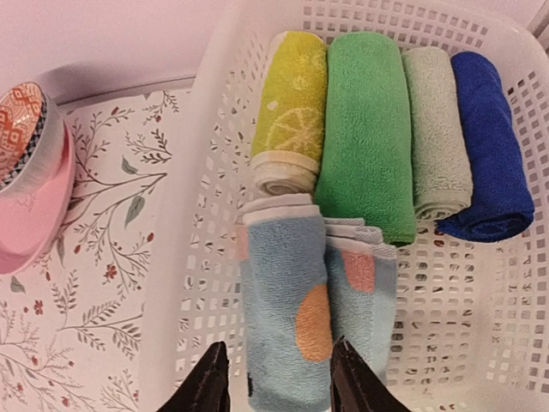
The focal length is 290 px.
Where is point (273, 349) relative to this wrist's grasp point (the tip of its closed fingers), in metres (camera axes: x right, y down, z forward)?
(-0.003, 0.027, 0.053)

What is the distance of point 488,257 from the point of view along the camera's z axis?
7.72 inches

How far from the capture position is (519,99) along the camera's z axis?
17.1 cm

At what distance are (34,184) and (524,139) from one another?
423mm

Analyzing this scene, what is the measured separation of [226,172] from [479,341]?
9.22 inches

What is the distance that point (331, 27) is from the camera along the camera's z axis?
207 millimetres

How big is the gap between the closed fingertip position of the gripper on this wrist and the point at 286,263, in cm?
5.7

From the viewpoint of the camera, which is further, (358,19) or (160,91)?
(160,91)

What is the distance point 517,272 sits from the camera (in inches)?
6.27

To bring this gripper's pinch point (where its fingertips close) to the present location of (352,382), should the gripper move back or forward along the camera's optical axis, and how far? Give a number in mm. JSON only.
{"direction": "back", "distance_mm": 27}

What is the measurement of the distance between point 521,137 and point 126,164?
0.35 m

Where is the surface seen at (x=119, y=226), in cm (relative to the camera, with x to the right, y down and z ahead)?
(-14.2, 2.0, 23.9)

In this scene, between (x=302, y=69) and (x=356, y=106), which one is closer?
(x=356, y=106)

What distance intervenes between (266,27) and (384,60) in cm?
9.6

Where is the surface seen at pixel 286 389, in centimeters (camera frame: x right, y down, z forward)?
(0.6, 10.6, 14.5)

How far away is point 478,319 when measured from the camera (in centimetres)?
18.8

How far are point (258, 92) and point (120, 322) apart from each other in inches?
8.71

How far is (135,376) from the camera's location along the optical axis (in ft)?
0.66

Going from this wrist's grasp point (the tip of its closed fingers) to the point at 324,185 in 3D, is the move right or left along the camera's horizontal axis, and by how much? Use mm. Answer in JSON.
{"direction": "right", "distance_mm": 29}

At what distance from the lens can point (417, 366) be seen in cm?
18.9

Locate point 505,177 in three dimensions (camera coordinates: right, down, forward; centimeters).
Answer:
(15.6, -1.8, 15.6)

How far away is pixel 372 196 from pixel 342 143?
37mm

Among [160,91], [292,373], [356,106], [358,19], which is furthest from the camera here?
[160,91]

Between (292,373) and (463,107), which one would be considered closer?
(292,373)

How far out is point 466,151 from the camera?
179mm

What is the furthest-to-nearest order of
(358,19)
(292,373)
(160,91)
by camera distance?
(160,91), (358,19), (292,373)

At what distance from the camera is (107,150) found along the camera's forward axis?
0.26m
